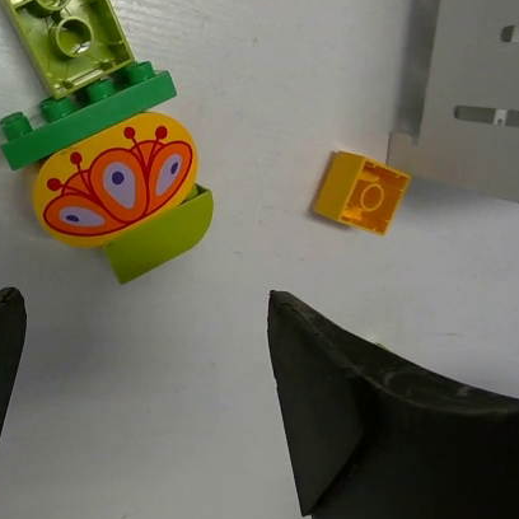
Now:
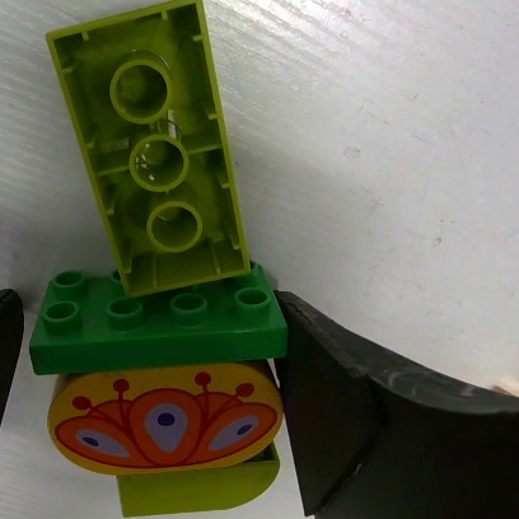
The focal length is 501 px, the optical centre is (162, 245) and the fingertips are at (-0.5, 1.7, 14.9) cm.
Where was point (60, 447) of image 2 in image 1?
[52, 232]
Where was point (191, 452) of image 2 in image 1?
[146, 202]
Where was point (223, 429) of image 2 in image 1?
[160, 173]
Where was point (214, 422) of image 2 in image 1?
[151, 169]
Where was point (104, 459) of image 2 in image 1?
[88, 232]
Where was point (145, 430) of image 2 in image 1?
[107, 193]
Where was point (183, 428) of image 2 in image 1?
[132, 181]
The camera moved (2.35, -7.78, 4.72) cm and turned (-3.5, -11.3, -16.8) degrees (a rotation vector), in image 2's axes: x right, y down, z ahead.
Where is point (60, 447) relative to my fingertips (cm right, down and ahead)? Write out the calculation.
Same point in image 1: (52, 232)
Lens distortion: small
With the camera's turn undone = (52, 232) rotated by (3.5, 11.3, 16.8) degrees = (164, 186)
Disparity in y = 186 - 447 = -261 px
Pixels from centre = 186 - 245 = -59 px
Depth = (focal length · move down - pixels from centre · move ahead) / disparity = (501 · (-7.78) - (-59) · 4.72) / (-261) = (-3897.78 - (-278.48)) / (-261) = -3619.3 / (-261) = 13.9 cm
Right of the camera = (x - centre x) · depth / focal length = (60 - 162) · 13.9 / 501 = -2.8 cm
Down from the camera = (y - centre y) · depth / focal length = (447 - 245) · 13.9 / 501 = 5.6 cm
From the fingertips = (right, down, depth) - fingertips = (-2.8, 5.6, 13.9) - (-0.5, 1.7, 14.9) = (-2.3, 3.9, -1.0) cm
Between the fingers? maybe
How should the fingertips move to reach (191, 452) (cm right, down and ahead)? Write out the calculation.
Same point in image 1: (146, 202)
Lens distortion: small
With the camera's turn undone = (146, 202) rotated by (3.5, 11.3, 16.8) degrees = (263, 182)
Disparity in y = 182 - 452 = -270 px
Pixels from centre = 182 - 245 = -63 px
Depth = (focal length · move down - pixels from centre · move ahead) / disparity = (501 · (-7.78) - (-63) · 4.72) / (-270) = (-3897.78 - (-297.36)) / (-270) = -3600.42 / (-270) = 13.3 cm
Right of the camera = (x - centre x) · depth / focal length = (191 - 162) · 13.3 / 501 = 0.8 cm
Down from the camera = (y - centre y) · depth / focal length = (452 - 245) · 13.3 / 501 = 5.5 cm
From the fingertips = (right, down, depth) - fingertips = (0.8, 5.5, 13.3) - (-0.5, 1.7, 14.9) = (1.3, 3.8, -1.6) cm
Between the fingers? maybe
